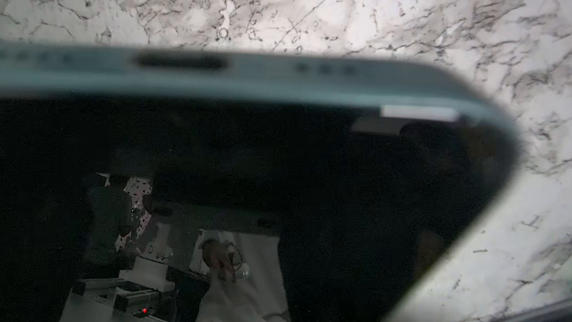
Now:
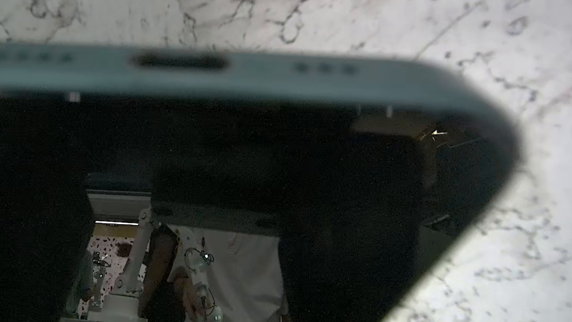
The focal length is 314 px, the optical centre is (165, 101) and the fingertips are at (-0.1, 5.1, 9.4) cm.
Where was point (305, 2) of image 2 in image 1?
[205, 46]
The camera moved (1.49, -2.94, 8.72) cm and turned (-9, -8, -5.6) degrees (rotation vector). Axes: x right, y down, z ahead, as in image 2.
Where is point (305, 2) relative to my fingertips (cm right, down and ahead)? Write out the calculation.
Match in image 1: (205, 46)
Lens distortion: small
With the camera's turn undone = (205, 46) rotated by (9, 8, 5.6) degrees = (261, -2)
Shift in x = 261 - 305 = -44 px
Pixels from centre = 261 - 165 = 96 px
Depth = (focal length · move right - pixels from centre · move ahead) / shift = (314 · 1.49 - 96 · 8.72) / (-44) = (467.86 - 837.12) / (-44) = -369.26 / (-44) = 8.4 cm
Right of the camera ≈ 3.7 cm
Down from the camera ≈ -2.5 cm
From the fingertips = (right, down, depth) - fingertips = (3.7, -2.5, 8.4) - (-0.1, 5.1, 9.4) = (3.8, -7.6, -1.0) cm
If I closed now, would that point be between the fingertips? no
